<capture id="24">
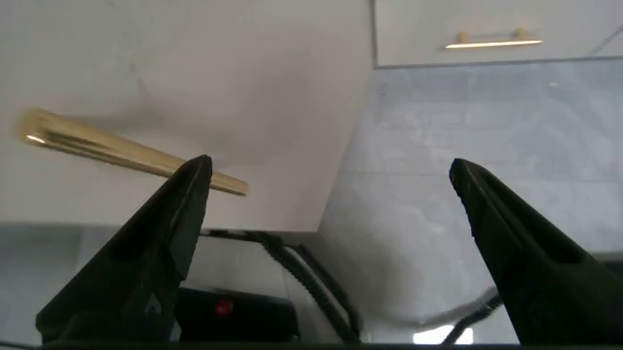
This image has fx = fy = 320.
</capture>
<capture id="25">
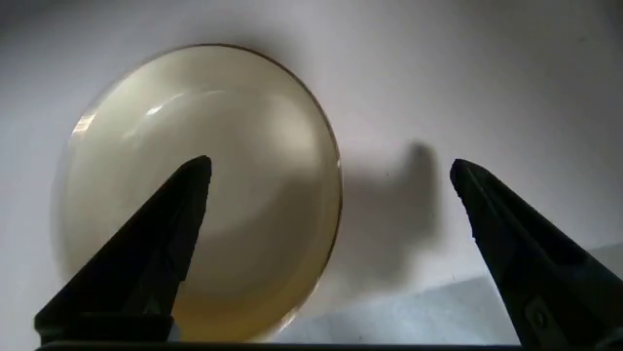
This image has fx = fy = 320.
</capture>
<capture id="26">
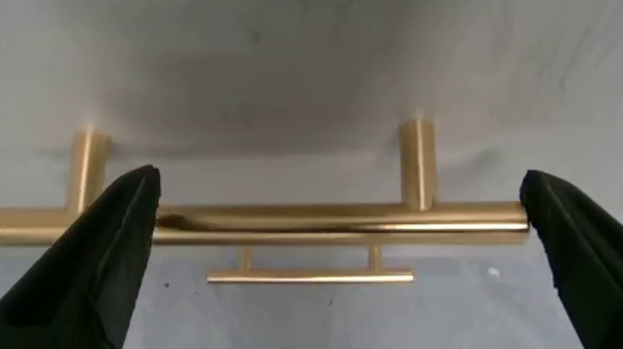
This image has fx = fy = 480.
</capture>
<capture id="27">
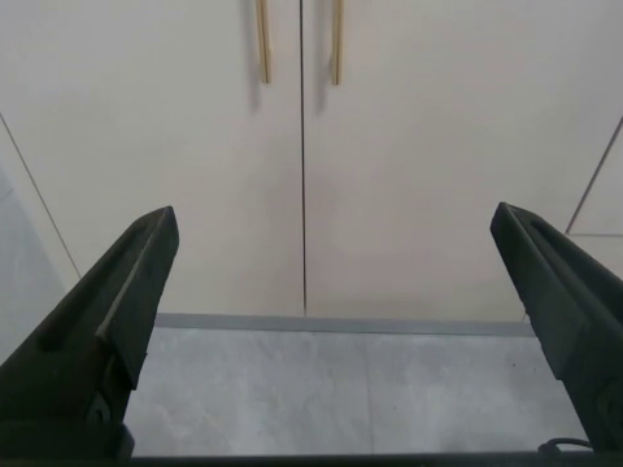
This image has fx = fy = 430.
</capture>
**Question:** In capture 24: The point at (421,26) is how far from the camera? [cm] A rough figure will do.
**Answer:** 52 cm

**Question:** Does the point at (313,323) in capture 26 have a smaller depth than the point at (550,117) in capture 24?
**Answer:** Yes

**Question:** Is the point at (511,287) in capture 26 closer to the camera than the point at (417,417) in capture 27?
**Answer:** Yes

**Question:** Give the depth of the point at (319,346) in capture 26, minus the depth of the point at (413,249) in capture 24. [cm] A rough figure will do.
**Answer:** -22 cm

